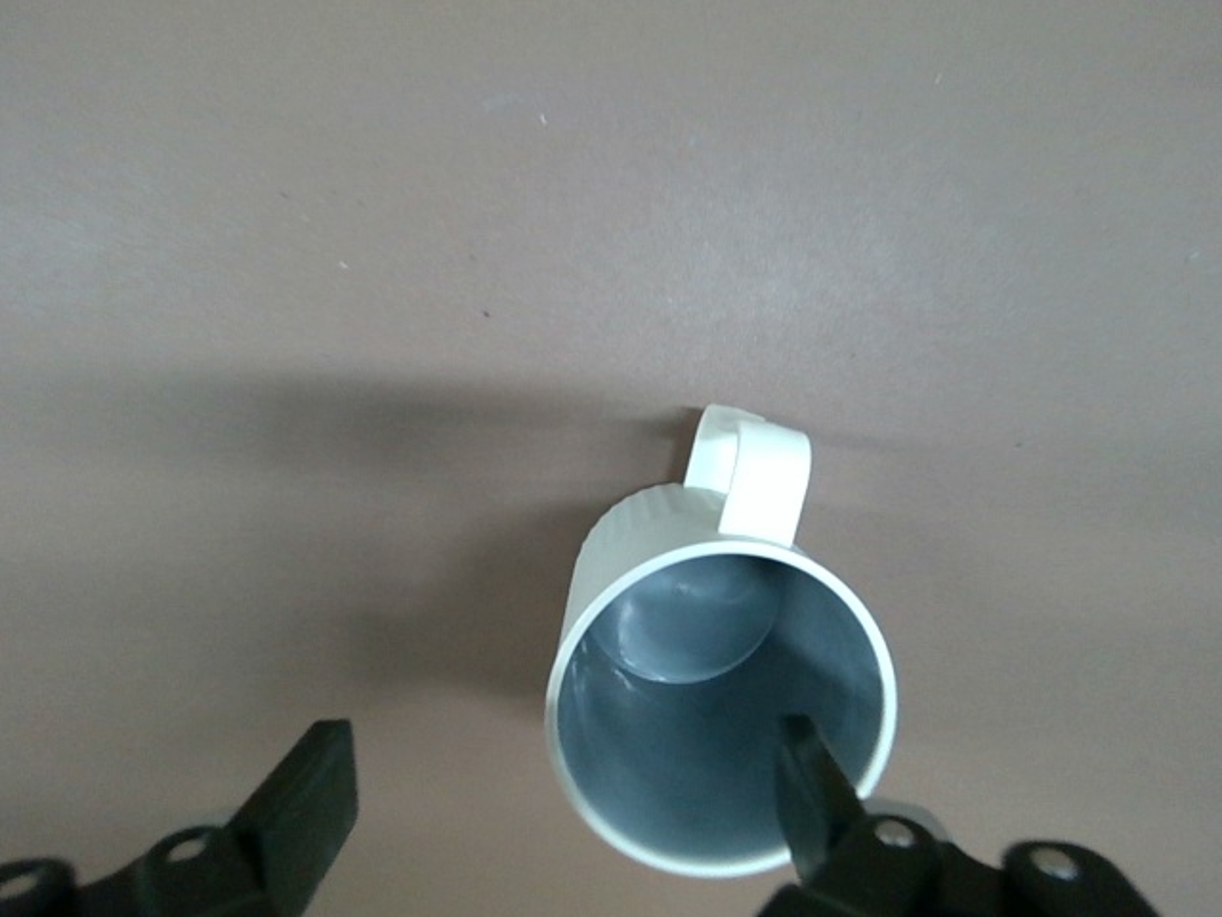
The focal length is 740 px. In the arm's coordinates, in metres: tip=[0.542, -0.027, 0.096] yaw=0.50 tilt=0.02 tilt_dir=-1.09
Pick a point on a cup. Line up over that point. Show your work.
Cup: at (707, 631)
Where the gripper would land: (567, 724)
Error right in the picture ≈ 0.043 m
Error up in the picture ≈ -0.012 m, ignoring height (the point only appears above the landing spot because of the viewpoint)
Picture right, in the arm's axes = (cos(yaw), sin(yaw)) = (cos(0.50), sin(0.50)) = (0.878, 0.479)
Picture up, in the arm's axes = (-sin(yaw), cos(yaw)) = (-0.479, 0.878)
Move = error right × picture right + error up × picture up = 0.043 × (0.878, 0.479) + (-0.012) × (-0.479, 0.878) = (0.044, 0.010) m
Target = tip + move = (0.542, -0.027) + (0.044, 0.010) = (0.586, -0.017) m
Length of the move = √(0.044² + 0.010²) = 0.045 m
Lined up to begin with (within 0.02 m)? 0.045 ≥ 0.02, so no
